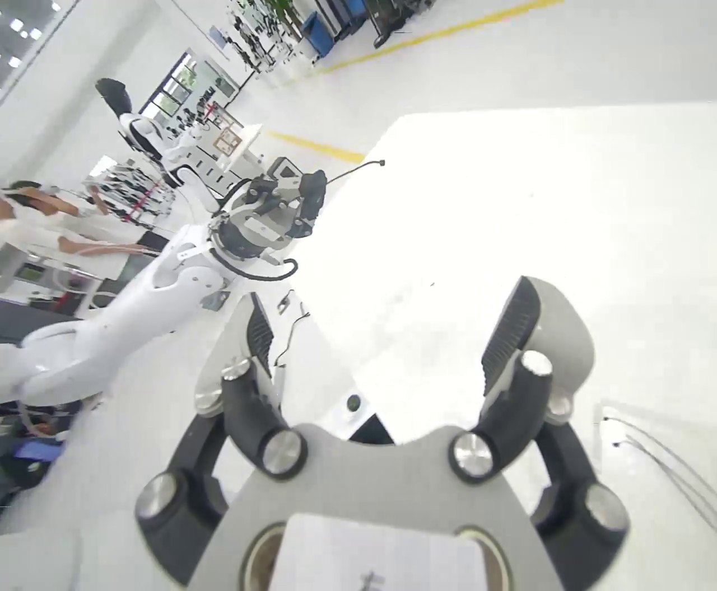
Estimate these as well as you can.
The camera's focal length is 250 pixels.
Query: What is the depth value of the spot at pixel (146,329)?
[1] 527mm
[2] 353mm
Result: [2] 353mm
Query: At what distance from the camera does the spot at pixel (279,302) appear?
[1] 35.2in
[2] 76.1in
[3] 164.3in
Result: [2] 76.1in
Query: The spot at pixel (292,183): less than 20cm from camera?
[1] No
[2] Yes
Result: [1] No
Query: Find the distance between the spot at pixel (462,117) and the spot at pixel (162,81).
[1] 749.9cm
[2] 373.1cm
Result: [1] 749.9cm
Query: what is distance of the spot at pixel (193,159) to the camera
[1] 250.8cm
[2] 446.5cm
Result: [1] 250.8cm
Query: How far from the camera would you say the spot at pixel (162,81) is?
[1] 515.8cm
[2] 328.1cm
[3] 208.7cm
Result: [1] 515.8cm
